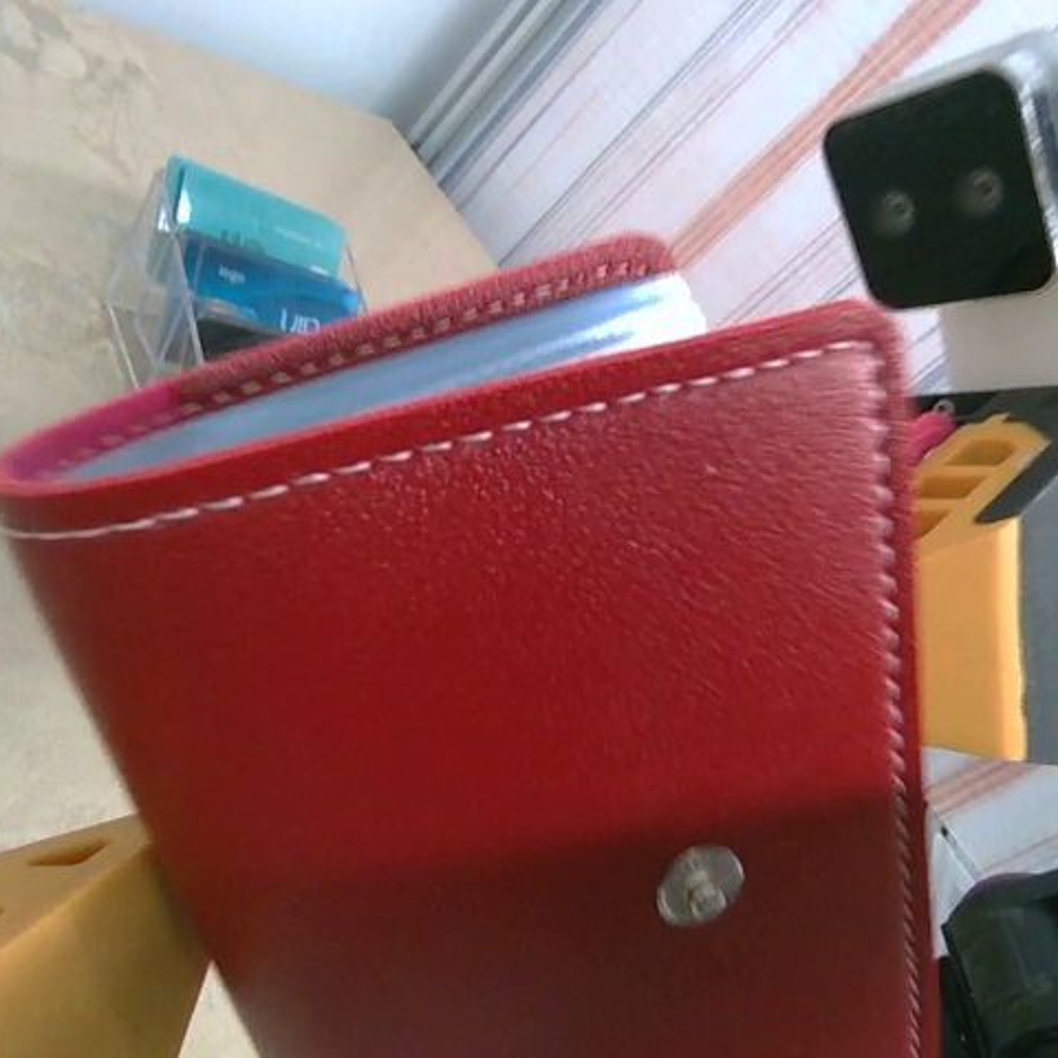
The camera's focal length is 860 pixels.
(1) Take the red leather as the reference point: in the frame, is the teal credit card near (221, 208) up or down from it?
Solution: up
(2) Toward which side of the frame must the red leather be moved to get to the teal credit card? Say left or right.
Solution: left
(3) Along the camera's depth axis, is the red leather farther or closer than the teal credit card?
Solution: closer
